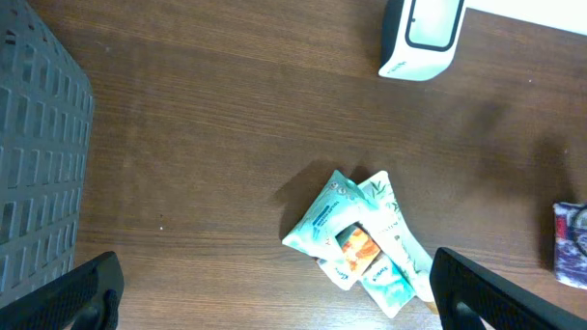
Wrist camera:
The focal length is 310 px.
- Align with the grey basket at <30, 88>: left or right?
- Left, that's it.
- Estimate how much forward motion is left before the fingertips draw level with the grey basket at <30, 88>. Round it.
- Still 15 centimetres.
